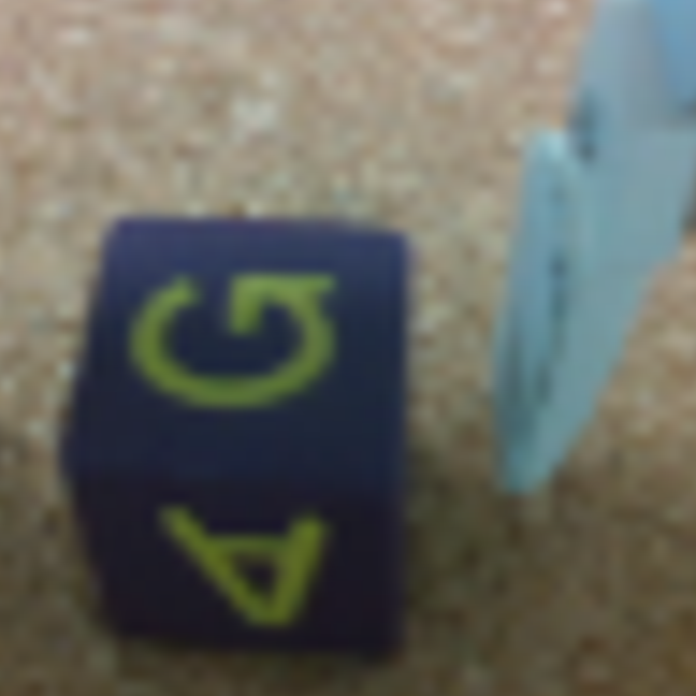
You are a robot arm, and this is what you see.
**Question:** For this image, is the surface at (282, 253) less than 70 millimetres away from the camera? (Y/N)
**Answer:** N

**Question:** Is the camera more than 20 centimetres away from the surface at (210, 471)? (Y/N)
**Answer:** N

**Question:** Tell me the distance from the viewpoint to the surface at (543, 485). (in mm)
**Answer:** Approximately 187 millimetres

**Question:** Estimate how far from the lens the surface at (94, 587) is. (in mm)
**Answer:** Approximately 165 millimetres

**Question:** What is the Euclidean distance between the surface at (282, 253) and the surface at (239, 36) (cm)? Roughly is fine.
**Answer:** Approximately 9 centimetres

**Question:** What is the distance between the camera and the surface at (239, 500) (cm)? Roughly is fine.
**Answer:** Approximately 15 centimetres

